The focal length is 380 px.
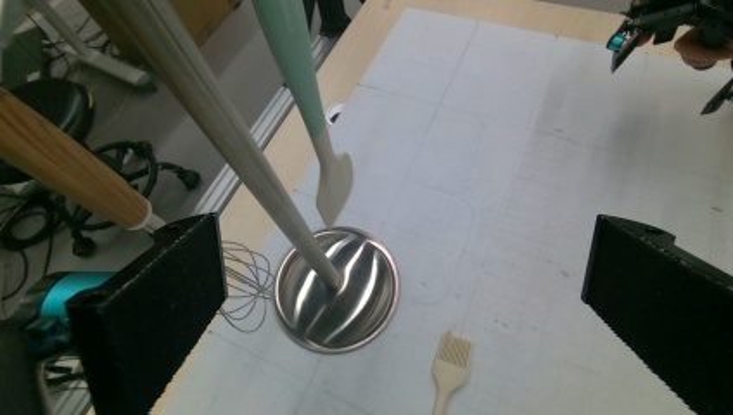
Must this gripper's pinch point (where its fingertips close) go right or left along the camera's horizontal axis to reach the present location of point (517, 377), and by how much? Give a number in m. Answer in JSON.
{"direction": "right", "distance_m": 0.140}

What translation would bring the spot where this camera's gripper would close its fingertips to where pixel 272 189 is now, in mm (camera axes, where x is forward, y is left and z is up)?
(115, 67, 18)

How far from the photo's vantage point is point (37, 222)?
1288 mm

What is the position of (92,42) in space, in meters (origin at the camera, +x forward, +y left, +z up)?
(1.734, 1.277, 0.766)

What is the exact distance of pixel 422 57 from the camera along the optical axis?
1.935 ft

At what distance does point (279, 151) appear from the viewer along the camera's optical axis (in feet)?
1.820

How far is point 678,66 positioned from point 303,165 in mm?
550

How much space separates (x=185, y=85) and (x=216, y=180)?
1.229 meters

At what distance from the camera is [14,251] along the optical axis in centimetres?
124.6

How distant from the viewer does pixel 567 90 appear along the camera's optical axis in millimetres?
531

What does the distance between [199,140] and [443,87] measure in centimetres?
111.6

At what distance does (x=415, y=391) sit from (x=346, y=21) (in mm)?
1513

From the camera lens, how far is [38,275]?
3.927 ft

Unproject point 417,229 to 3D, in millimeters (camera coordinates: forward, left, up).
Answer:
(457, -61, -27)

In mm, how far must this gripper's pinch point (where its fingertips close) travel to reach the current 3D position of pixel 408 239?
342

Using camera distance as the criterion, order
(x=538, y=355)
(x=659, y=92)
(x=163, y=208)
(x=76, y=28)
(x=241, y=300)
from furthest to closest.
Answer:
(x=76, y=28) > (x=163, y=208) > (x=659, y=92) > (x=241, y=300) > (x=538, y=355)

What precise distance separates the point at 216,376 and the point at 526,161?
44.6 centimetres

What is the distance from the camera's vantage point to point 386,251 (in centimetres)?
44.5

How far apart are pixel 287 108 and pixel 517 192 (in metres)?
1.119

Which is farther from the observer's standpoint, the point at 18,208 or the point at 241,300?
the point at 18,208

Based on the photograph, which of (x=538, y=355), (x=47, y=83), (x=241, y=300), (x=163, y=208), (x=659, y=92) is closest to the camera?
(x=538, y=355)

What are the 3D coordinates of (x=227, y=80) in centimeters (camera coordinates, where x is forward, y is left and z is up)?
(152.7, 56.9, 51.6)

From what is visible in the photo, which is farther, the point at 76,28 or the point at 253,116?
the point at 76,28

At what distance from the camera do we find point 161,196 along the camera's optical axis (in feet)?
4.251

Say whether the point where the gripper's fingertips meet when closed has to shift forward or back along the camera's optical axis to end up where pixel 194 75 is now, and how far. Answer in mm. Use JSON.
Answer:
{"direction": "forward", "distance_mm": 34}

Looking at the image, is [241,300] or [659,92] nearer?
[241,300]

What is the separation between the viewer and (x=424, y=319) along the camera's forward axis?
1.335 feet
